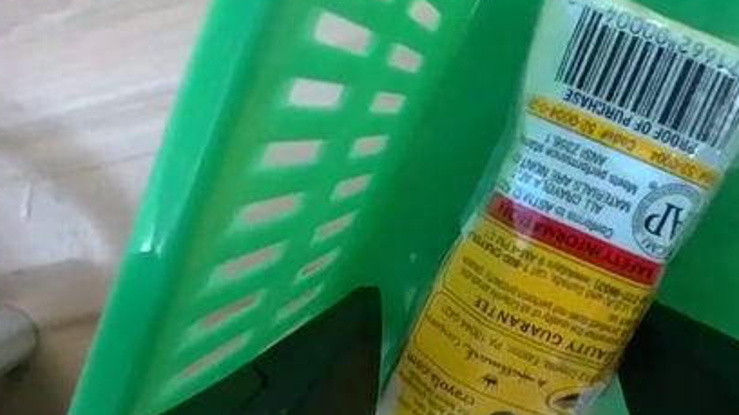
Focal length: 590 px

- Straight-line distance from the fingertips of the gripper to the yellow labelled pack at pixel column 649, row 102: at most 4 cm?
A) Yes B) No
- B
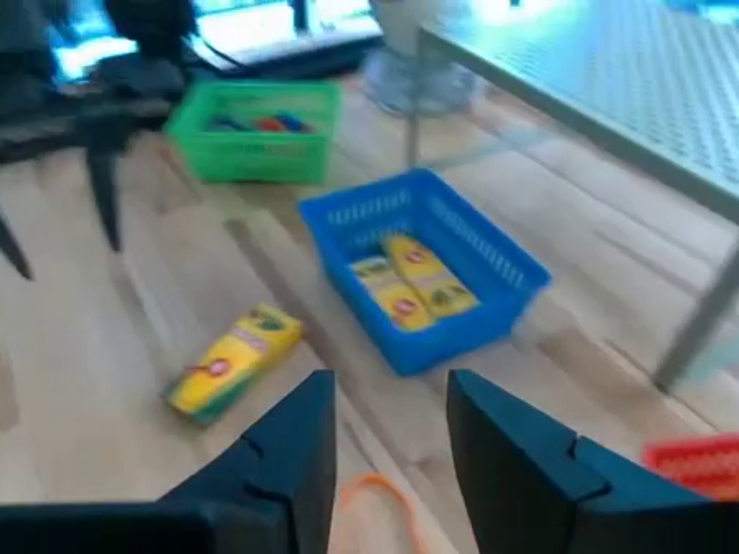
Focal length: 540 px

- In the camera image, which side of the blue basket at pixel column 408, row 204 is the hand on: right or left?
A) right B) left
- B
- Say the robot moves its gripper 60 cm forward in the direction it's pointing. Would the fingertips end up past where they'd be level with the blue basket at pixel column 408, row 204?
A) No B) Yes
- B
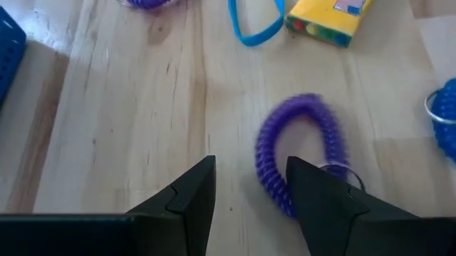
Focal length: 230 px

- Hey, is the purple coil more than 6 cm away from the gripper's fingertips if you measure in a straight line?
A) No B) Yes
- A
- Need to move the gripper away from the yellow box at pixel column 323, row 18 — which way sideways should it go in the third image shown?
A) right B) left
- B
